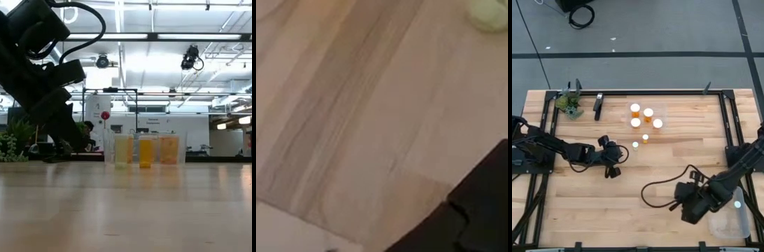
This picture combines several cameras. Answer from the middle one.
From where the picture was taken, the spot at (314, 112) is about 180 millimetres away.
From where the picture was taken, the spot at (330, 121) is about 176 millimetres away.
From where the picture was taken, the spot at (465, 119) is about 158 millimetres away.
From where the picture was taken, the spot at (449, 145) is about 157 millimetres away.
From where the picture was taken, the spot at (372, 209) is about 159 millimetres away.
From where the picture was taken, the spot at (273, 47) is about 197 millimetres away.
